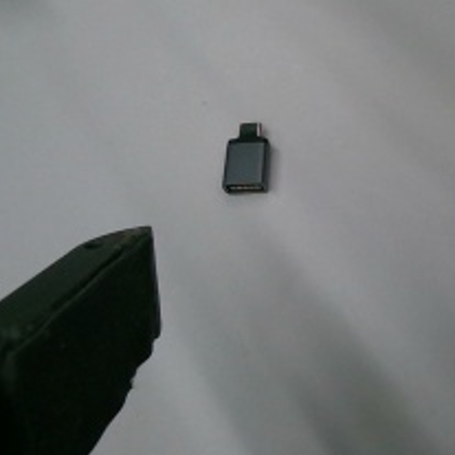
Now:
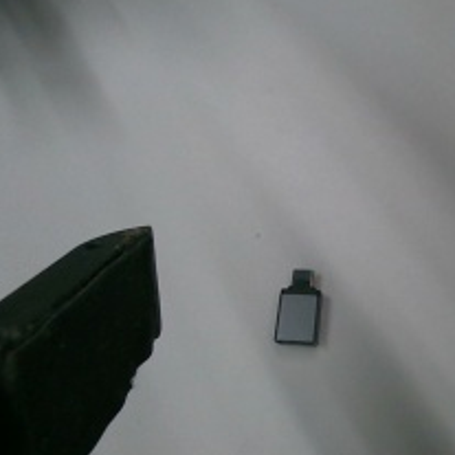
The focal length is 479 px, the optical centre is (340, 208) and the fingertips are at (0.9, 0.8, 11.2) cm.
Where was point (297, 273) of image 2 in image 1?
[245, 126]
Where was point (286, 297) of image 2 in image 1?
[234, 147]
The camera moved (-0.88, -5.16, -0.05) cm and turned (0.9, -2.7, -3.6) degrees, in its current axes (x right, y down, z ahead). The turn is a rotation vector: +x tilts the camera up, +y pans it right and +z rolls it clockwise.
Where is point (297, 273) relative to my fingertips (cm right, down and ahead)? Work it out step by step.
Match in image 1: (245, 126)
Lens distortion: small
Without the rotation = (245, 126) rotated by (-0.9, 2.7, 3.6) degrees = (273, 129)
Shift in y = 129 - 273 = -144 px
Pixels from centre = 129 - 208 = -79 px
Depth = (focal length × move down - pixels from centre × move ahead) / shift = (479 × (-5.16) - (-79) × (-0.05)) / (-144) = (-2471.64 - 3.95) / (-144) = -2475.59 / (-144) = 17.2 cm
Right of the camera = (x - centre x) × depth / focal length = (297 - 340) × 17.2 / 479 = -1.5 cm
Down from the camera = (y - centre y) × depth / focal length = (273 - 208) × 17.2 / 479 = 2.3 cm
Offset = (right, down, depth) - fingertips = (-1.5, 2.3, 17.2) - (0.9, 0.8, 11.2) = (-2.4, 1.5, 6.0) cm
Is that point where the fingertips would close? no
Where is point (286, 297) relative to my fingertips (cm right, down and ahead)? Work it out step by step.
Match in image 1: (234, 147)
Lens distortion: small
Without the rotation = (234, 147) rotated by (-0.9, 2.7, 3.6) degrees = (261, 149)
Shift in y = 149 - 297 = -148 px
Pixels from centre = 149 - 208 = -59 px
Depth = (focal length × move down - pixels from centre × move ahead) / shift = (479 × (-5.16) - (-59) × (-0.05)) / (-148) = (-2471.64 - 2.95) / (-148) = -2474.59 / (-148) = 16.7 cm
Right of the camera = (x - centre x) × depth / focal length = (286 - 340) × 16.7 / 479 = -1.9 cm
Down from the camera = (y - centre y) × depth / focal length = (297 - 208) × 16.7 / 479 = 3.1 cm
Offset = (right, down, depth) - fingertips = (-1.9, 3.1, 16.7) - (0.9, 0.8, 11.2) = (-2.8, 2.3, 5.5) cm
Is that point where the fingertips would close? no
